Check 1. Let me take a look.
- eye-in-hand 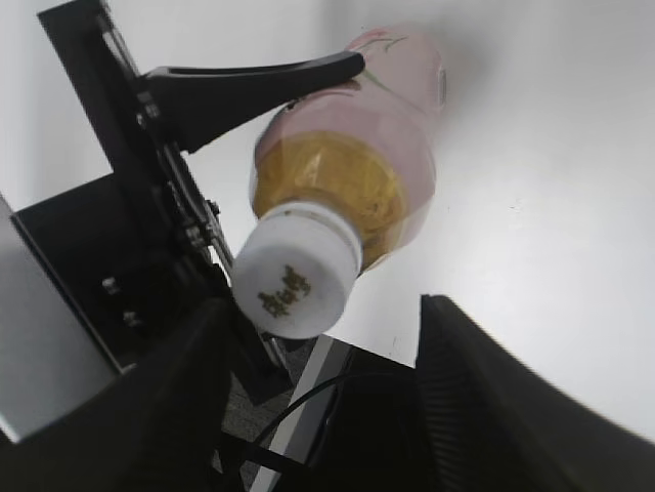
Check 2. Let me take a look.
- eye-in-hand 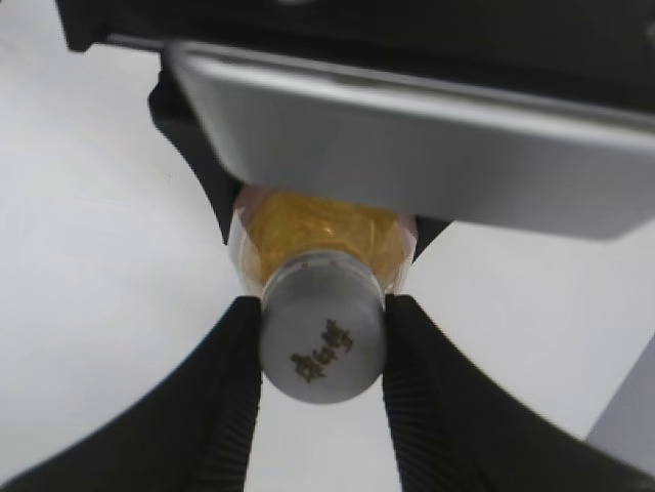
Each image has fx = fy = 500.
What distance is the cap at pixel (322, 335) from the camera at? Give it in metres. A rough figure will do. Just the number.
0.10
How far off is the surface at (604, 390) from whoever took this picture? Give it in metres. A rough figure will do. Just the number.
0.43
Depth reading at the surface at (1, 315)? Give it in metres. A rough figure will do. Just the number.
0.28
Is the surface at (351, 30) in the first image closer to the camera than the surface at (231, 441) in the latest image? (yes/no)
no
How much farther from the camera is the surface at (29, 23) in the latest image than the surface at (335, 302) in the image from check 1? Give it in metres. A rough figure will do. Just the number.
0.16
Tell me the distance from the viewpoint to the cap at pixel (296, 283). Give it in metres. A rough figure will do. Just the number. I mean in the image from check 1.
0.11
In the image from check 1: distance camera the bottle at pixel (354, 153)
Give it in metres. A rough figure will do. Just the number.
0.14
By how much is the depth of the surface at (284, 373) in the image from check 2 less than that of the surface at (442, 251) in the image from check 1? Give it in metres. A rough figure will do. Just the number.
0.23
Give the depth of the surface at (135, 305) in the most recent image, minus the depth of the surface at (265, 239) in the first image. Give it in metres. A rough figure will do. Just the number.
0.19
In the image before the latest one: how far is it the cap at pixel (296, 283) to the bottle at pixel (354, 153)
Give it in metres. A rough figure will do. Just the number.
0.04
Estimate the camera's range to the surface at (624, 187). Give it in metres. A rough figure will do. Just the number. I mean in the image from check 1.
0.28
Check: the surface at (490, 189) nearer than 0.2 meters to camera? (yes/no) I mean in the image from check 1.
no
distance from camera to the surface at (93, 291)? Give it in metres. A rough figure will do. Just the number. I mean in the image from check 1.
0.15
